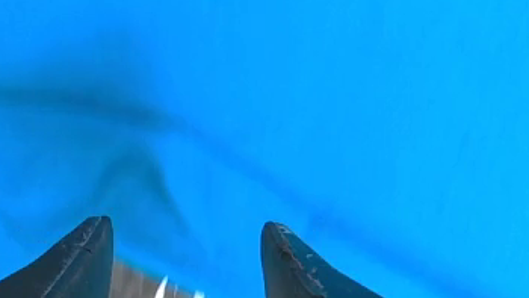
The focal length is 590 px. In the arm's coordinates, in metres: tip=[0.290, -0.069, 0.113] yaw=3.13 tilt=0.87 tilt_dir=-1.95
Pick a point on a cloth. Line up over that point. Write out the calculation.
Cloth: at (368, 23)
Spot straight below the gripper: (85, 192)
Offset right in the image ~ 0.142 m
Offset up in the image ~ 0.081 m
Image right, in the arm's axes = (cos(yaw), sin(yaw)) = (cos(3.13), sin(3.13)) = (-1.000, 0.012)
Image up, in the arm's axes = (-sin(yaw), cos(yaw)) = (-0.012, -1.000)
Move = offset right * image right + offset up * image up = 0.142 * (-1.000, 0.012) + 0.081 * (-0.012, -1.000) = (-0.143, -0.079) m
Goal = tip + move = (0.290, -0.069) + (-0.143, -0.079) = (0.147, -0.148) m
Distance to move = sqrt((-0.143)**2 + (-0.079)**2) = 0.163 m
Lined up to begin with (within 0.02 m)? 0.163 >= 0.02, so no
